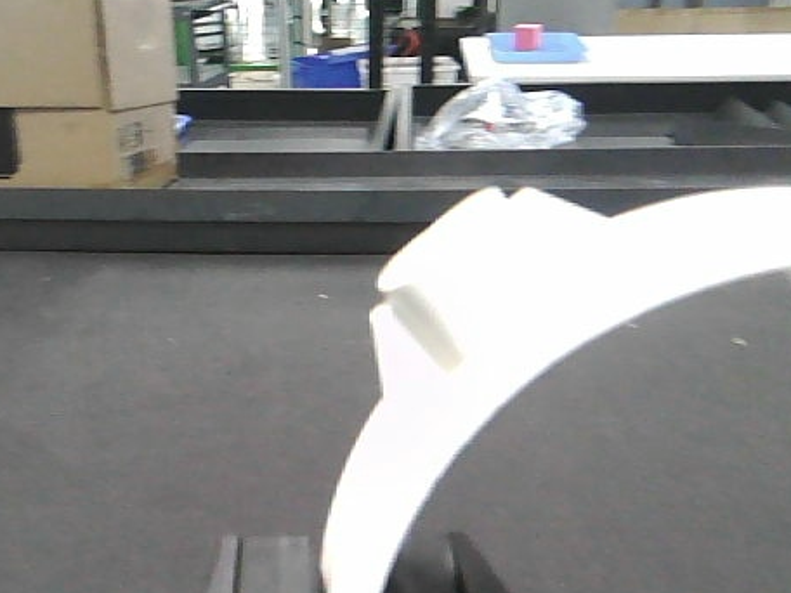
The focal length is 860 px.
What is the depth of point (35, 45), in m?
0.939
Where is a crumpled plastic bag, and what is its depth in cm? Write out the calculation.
Location: (498, 111)
Opposite edges: (433, 114), (581, 111)
Apparent size = sqrt((581 - 433)^2 + (114 - 111)^2) = 148 px
Real size: about 28.2 cm
Depth = focal length * real size / apparent size = 860 * 28.2 / 148 = 163.9 cm
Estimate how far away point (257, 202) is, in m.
0.971
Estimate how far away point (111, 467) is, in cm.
65.1
